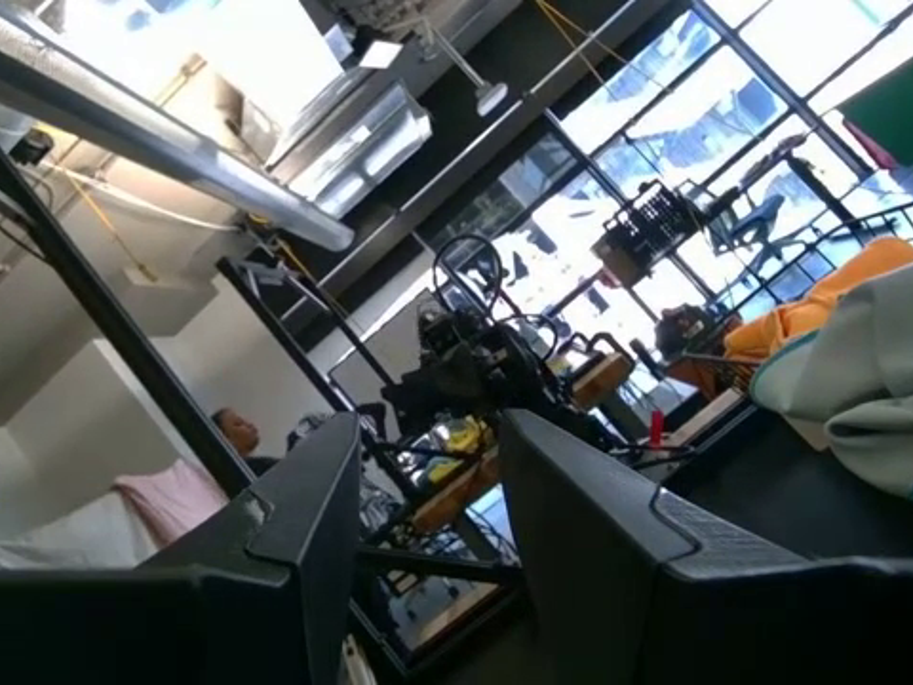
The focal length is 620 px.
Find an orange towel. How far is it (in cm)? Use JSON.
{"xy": [746, 349], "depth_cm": 57.1}
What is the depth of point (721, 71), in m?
4.008
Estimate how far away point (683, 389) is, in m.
2.293
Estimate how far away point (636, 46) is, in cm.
419.3
